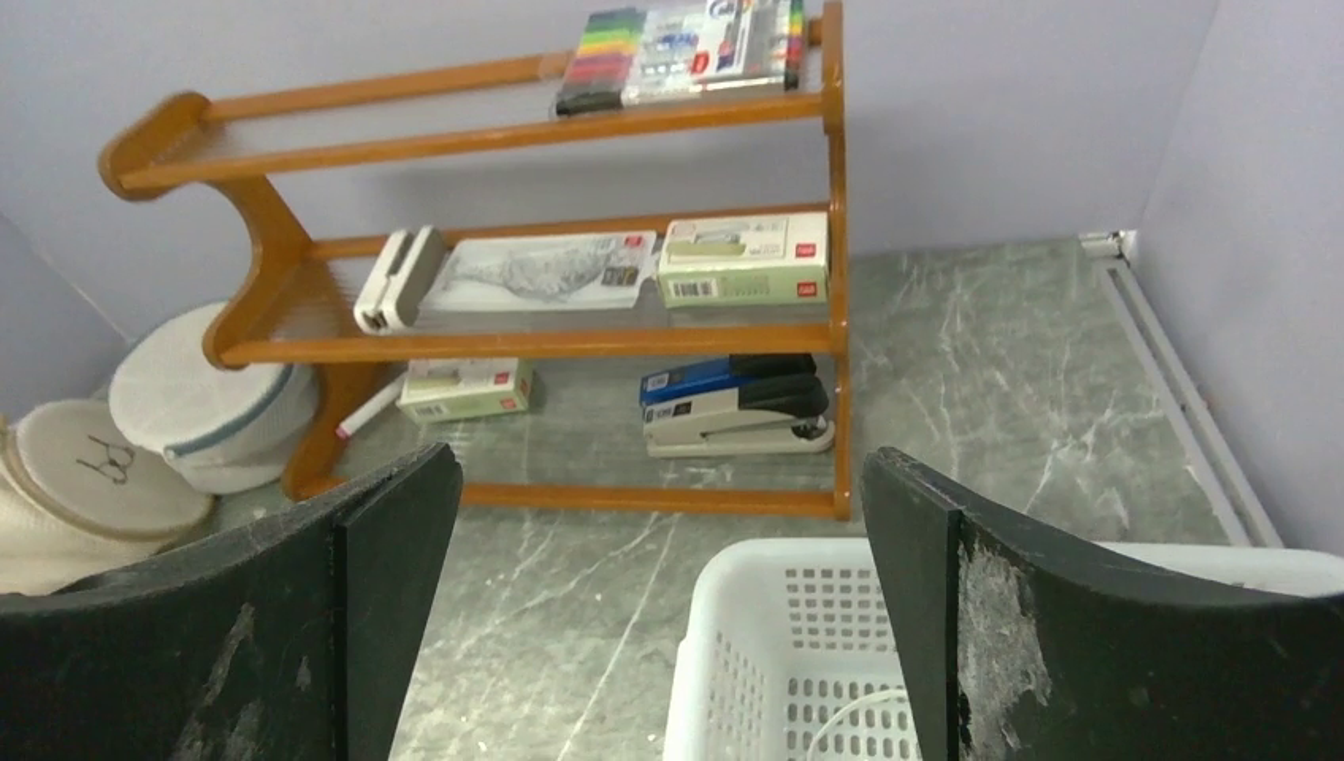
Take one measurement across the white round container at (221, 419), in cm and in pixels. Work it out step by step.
Actual span ≈ 16.8 cm
Edges: (138, 344), (289, 454)
Span in pixels = √((289 − 138)² + (454 − 344)²) = 187 px
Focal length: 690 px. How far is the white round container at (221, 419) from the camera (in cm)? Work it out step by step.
Depth = focal length × actual span / span in pixels = 690 × 16.8 / 187 = 62.0 cm
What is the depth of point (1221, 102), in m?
0.51
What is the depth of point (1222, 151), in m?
0.52
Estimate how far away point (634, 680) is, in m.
0.47
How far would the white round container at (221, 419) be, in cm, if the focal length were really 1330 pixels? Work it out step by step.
Depth = focal length × actual span / span in pixels = 1330 × 16.8 / 187 = 119.5 cm
